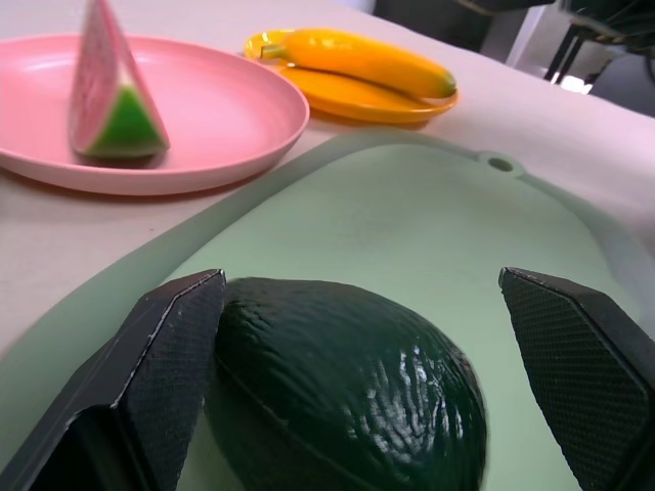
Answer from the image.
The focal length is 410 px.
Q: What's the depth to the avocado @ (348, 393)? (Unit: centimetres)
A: 7.2 cm
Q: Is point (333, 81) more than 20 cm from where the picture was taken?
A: yes
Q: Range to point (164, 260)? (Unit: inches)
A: 6.5 in
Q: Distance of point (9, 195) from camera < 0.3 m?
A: yes
